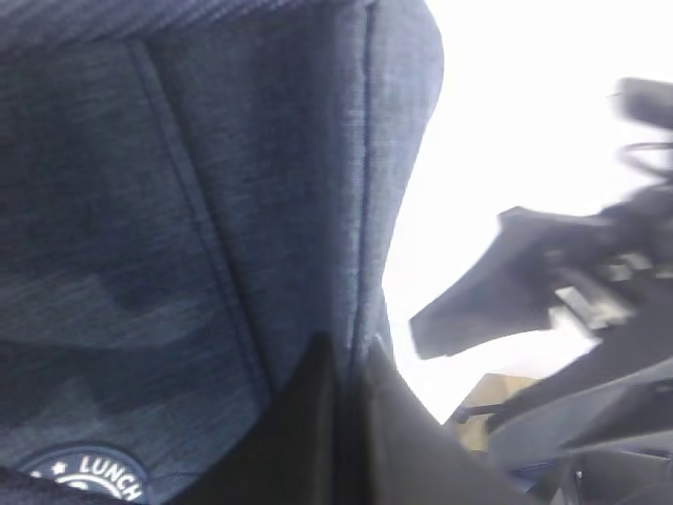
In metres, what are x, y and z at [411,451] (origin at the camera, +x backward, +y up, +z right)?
(-0.072, -0.030, 0.010)

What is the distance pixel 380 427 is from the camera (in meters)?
0.080

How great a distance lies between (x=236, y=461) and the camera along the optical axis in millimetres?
71

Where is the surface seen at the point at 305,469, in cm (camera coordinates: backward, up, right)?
(-6.8, -3.1, -0.4)

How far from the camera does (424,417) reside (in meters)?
0.083

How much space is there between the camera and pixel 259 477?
6.7 centimetres

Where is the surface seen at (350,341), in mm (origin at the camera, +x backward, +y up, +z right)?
(-108, -22, 3)

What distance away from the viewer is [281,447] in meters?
0.074

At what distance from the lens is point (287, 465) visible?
2.72 inches

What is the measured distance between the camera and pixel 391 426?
3.13 inches

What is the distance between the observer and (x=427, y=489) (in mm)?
63

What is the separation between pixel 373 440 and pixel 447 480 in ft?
0.049

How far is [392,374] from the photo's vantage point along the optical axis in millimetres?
96

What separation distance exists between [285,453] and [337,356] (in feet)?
0.110
